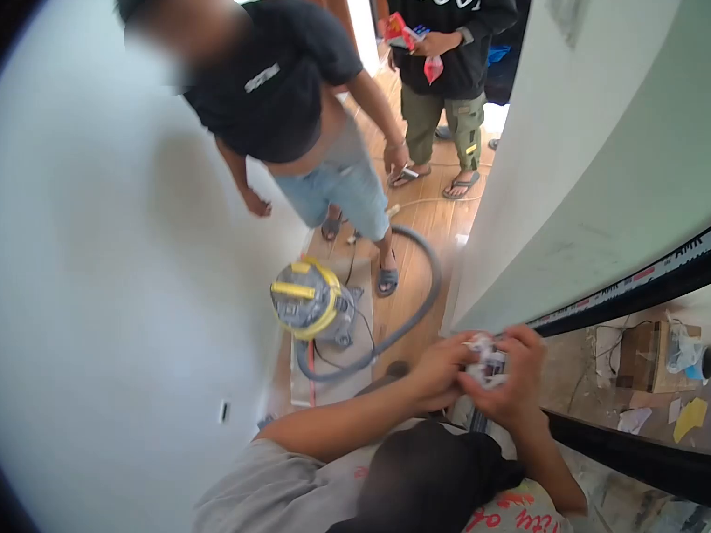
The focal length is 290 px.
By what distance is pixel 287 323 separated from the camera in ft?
3.470

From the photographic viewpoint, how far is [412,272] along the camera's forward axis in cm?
144.4

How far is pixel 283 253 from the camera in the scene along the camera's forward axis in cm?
150.8

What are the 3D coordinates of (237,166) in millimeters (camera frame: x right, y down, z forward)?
(-377, -312, 811)

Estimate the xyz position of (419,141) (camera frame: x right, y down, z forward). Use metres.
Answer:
(0.304, -0.620, 1.299)

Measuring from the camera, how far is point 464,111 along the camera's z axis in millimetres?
922

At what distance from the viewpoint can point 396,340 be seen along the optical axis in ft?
4.439

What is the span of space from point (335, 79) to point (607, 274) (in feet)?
2.105

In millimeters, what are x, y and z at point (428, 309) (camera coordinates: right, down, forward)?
(362, 215, 1395)

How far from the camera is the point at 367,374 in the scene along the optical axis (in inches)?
52.11

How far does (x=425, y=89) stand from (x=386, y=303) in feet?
3.265

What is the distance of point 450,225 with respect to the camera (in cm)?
148.6

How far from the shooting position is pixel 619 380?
3.371 ft

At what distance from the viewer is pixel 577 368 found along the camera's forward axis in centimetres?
116.4
